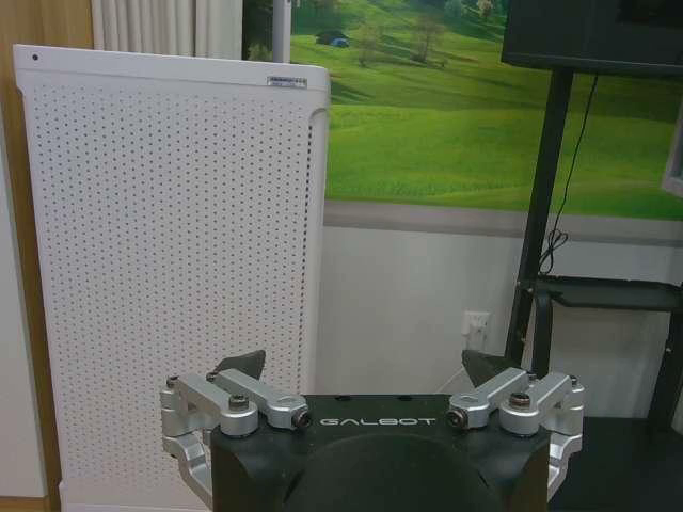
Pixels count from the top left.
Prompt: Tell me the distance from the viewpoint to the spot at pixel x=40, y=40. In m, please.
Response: It's 0.884 metres away.

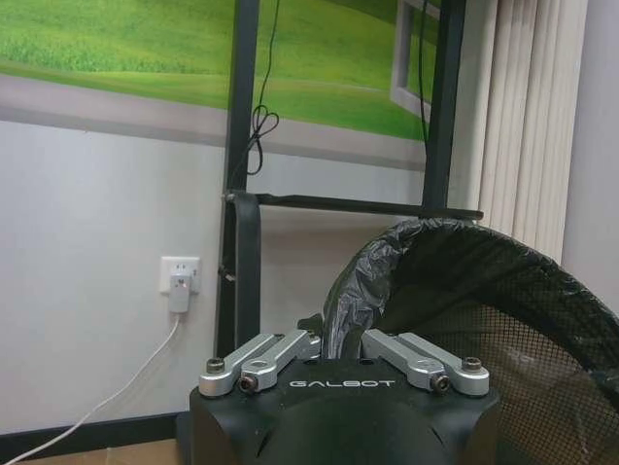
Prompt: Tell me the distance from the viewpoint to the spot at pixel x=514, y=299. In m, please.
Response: It's 0.279 metres away.

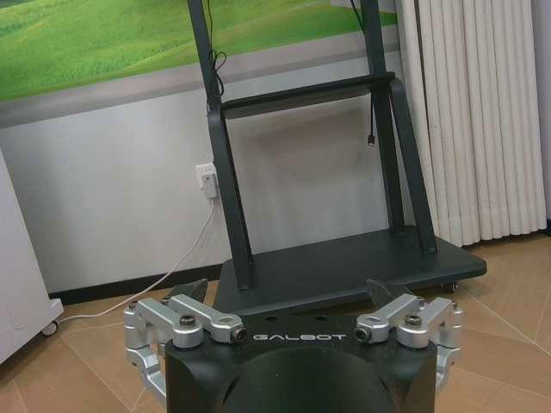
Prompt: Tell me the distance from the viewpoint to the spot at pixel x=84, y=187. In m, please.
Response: It's 1.222 metres away.

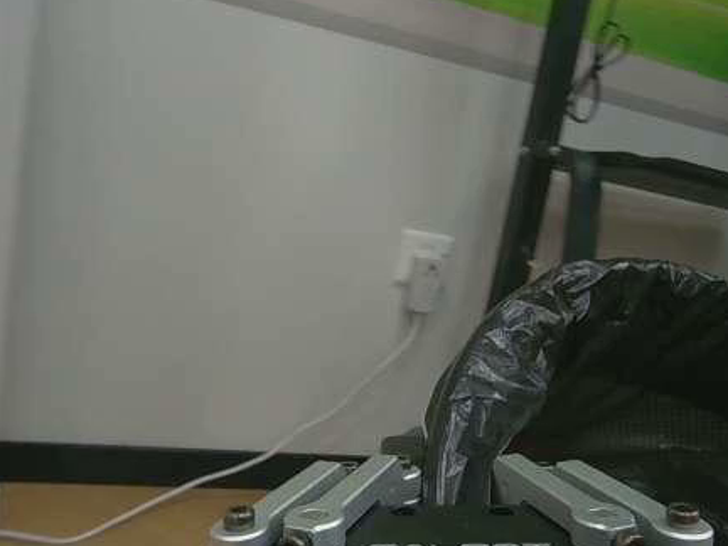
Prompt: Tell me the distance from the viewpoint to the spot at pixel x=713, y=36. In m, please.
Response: It's 1.105 metres away.

